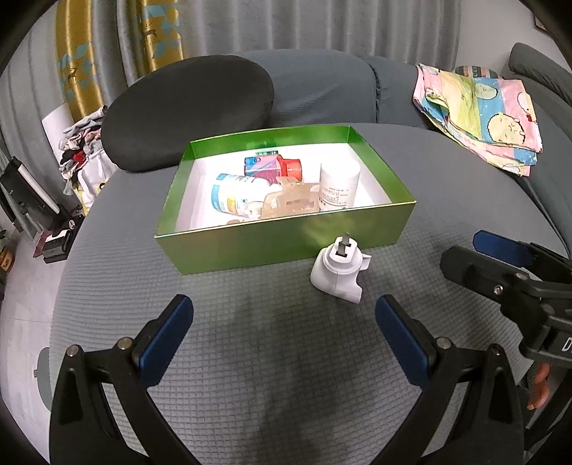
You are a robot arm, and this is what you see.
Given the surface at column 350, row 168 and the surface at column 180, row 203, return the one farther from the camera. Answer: The surface at column 180, row 203
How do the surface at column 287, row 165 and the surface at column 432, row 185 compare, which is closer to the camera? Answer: The surface at column 287, row 165
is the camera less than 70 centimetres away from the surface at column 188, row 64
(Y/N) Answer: Y
